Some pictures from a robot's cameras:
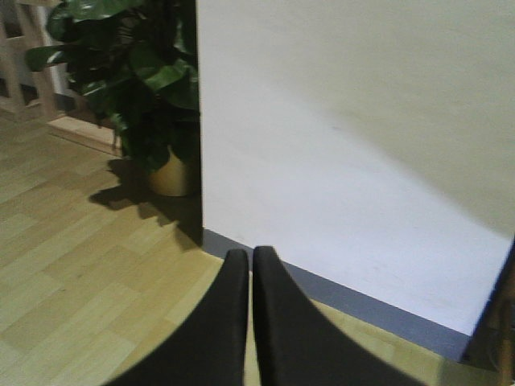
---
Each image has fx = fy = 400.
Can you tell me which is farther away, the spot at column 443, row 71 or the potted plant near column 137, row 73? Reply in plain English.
Of the spot at column 443, row 71 and the potted plant near column 137, row 73, the camera is farther from the potted plant near column 137, row 73.
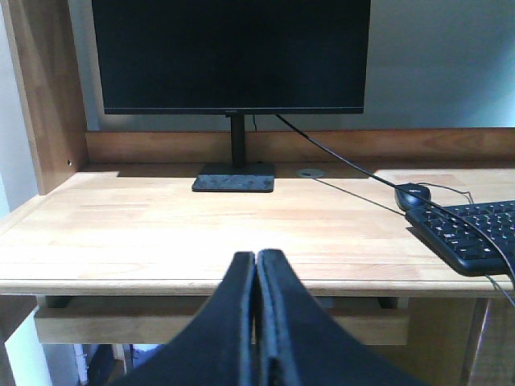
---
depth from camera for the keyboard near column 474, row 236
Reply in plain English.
The estimated depth of the keyboard near column 474, row 236 from the camera is 57.5 cm.
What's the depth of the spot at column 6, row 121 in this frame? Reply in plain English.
In this image, the depth of the spot at column 6, row 121 is roughly 79.3 cm.
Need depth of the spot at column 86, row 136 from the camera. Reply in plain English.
The photo places the spot at column 86, row 136 at a depth of 99.9 cm.
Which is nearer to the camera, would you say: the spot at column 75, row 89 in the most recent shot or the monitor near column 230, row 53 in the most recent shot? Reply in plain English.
From the camera's viewpoint, the closer of the spot at column 75, row 89 in the most recent shot and the monitor near column 230, row 53 in the most recent shot is the monitor near column 230, row 53 in the most recent shot.
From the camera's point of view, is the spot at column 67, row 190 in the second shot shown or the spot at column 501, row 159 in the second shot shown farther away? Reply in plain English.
Of the spot at column 501, row 159 in the second shot shown and the spot at column 67, row 190 in the second shot shown, the more remote from the camera is the spot at column 501, row 159 in the second shot shown.
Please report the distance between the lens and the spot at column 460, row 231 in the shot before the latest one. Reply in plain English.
The spot at column 460, row 231 in the shot before the latest one sits 100.8 cm from the camera.
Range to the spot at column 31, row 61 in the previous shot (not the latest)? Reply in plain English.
The spot at column 31, row 61 in the previous shot (not the latest) appears at a camera distance of 141.5 cm.
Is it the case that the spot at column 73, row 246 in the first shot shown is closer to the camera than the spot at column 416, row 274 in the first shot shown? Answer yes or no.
no
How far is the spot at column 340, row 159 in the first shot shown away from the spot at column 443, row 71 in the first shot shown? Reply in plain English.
From the spot at column 340, row 159 in the first shot shown to the spot at column 443, row 71 in the first shot shown it is 33.0 cm.
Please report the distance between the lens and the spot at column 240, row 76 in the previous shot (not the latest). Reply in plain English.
The scene depth at the spot at column 240, row 76 in the previous shot (not the latest) is 112.9 cm.
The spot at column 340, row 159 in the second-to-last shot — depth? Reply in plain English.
The spot at column 340, row 159 in the second-to-last shot appears at a camera distance of 108.4 cm.
